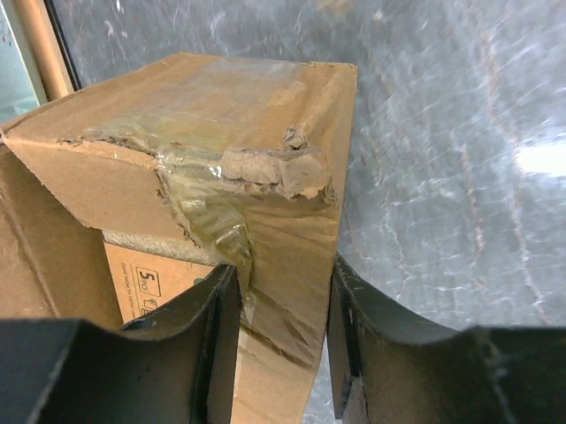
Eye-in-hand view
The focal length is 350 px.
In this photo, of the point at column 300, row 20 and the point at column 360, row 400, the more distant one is the point at column 300, row 20.
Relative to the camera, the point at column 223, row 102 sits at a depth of 0.128 meters.
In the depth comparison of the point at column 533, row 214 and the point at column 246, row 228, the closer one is the point at column 246, row 228.
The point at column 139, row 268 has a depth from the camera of 0.153 meters.
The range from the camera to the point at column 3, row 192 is 0.115 meters.
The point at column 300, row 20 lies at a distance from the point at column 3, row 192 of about 0.211 meters.
